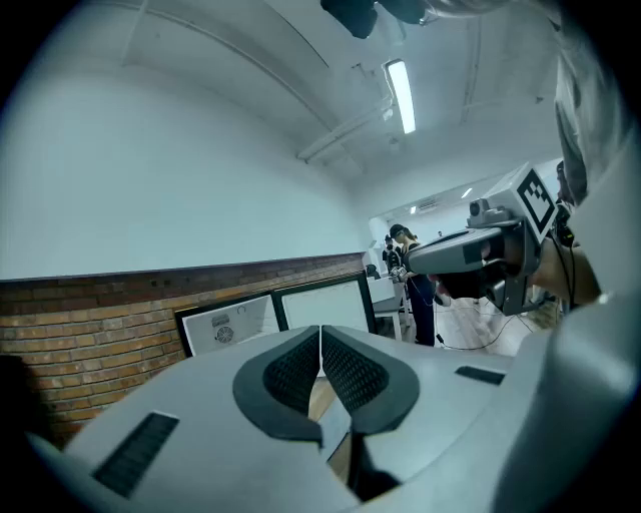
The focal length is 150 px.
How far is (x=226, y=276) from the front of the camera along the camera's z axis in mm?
876

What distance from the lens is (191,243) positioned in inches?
24.94

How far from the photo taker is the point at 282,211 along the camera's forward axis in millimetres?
1274

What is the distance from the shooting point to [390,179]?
2590 mm

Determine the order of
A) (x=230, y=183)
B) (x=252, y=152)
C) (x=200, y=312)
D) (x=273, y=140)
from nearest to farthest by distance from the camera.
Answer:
(x=200, y=312)
(x=230, y=183)
(x=252, y=152)
(x=273, y=140)

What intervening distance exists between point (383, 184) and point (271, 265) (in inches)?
103.49

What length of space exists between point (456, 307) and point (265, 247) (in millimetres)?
3344

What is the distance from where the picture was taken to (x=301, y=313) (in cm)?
61.4

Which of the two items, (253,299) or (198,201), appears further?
(198,201)

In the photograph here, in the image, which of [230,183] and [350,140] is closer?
[230,183]

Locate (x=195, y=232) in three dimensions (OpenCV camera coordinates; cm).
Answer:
(-66.1, -12.1, 66.0)

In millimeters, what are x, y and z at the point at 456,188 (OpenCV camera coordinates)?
(2393, -1190, 2023)

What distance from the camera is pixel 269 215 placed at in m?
1.138

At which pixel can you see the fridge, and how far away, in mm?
(227, 323), 635 mm

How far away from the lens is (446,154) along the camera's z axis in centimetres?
192.4

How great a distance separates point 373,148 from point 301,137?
1305mm

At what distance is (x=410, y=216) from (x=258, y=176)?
176.15 inches

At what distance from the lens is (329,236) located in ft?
6.125
